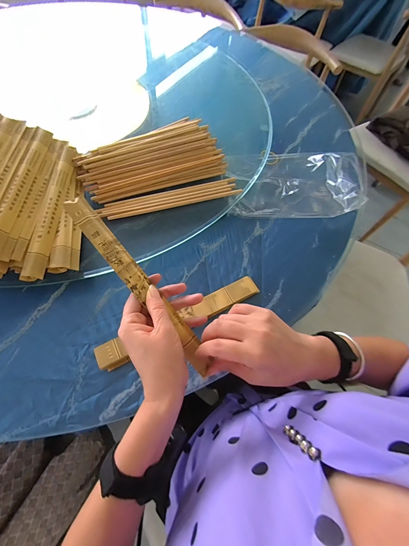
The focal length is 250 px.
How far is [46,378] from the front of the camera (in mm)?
354

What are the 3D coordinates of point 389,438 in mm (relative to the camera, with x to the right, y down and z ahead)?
(152, 136, 209)

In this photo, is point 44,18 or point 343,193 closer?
point 343,193

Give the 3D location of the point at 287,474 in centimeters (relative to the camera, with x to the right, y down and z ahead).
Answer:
(7.2, 17.5, 22.1)

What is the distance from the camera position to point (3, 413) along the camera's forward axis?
33.0cm

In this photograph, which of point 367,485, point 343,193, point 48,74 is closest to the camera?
point 367,485

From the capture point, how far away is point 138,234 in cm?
47.4

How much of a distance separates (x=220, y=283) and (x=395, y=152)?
1.18 m

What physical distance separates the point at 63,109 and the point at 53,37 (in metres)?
0.33

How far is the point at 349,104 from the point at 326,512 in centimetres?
276.1

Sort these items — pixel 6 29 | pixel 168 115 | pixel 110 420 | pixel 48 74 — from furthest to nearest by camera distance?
pixel 48 74 → pixel 6 29 → pixel 168 115 → pixel 110 420

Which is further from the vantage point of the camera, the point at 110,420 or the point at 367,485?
the point at 110,420

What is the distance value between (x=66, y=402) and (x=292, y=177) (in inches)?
22.91

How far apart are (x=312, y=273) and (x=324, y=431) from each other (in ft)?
0.95

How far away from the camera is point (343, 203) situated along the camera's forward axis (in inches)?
20.07

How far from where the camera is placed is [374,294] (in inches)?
31.52

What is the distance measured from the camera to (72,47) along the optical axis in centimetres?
140.8

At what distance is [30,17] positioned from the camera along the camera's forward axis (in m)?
1.28

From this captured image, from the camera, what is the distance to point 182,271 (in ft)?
1.47

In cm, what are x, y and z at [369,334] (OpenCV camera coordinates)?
(48.3, 18.0, 74.5)

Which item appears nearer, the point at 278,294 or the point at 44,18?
the point at 278,294

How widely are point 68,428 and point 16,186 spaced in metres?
0.36

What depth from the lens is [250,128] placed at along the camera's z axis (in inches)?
24.67
